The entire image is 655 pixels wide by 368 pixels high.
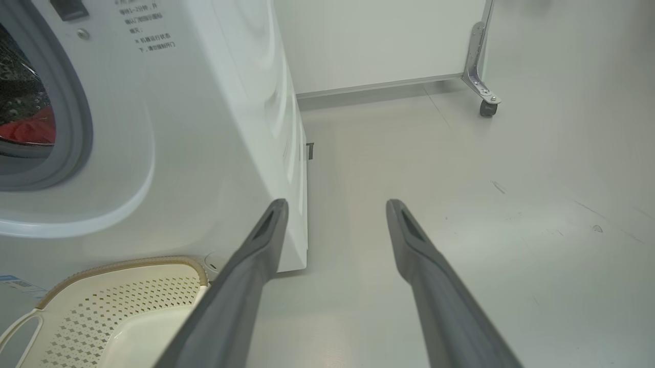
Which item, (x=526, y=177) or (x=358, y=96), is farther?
(x=358, y=96)

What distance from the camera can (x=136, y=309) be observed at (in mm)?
454

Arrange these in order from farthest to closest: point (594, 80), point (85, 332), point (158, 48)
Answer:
1. point (594, 80)
2. point (85, 332)
3. point (158, 48)

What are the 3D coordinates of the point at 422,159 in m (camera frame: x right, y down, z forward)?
(0.257, -0.116, 0.670)

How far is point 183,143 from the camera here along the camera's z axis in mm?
253

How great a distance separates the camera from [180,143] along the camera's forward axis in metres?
0.252

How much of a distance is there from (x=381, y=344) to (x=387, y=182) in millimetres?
375

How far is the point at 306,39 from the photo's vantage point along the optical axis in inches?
28.68

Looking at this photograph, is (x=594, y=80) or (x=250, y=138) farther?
(x=594, y=80)

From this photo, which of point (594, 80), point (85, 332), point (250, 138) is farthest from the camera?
point (594, 80)

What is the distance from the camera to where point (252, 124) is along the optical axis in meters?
0.284

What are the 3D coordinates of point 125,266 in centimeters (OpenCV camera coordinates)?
(-32.3, 10.4, 38.6)

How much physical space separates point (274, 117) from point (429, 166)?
16.87 inches

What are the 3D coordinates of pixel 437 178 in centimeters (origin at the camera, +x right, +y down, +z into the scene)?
(27.3, -5.9, 61.5)

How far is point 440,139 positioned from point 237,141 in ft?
2.074

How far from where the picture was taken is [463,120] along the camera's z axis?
75.8cm

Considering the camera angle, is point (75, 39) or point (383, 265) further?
point (383, 265)

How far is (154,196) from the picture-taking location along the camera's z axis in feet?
0.979

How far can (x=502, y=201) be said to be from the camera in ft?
1.770

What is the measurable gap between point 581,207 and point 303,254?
1.922 ft

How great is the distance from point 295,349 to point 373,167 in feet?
1.539

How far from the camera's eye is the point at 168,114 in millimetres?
230

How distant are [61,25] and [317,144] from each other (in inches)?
24.91
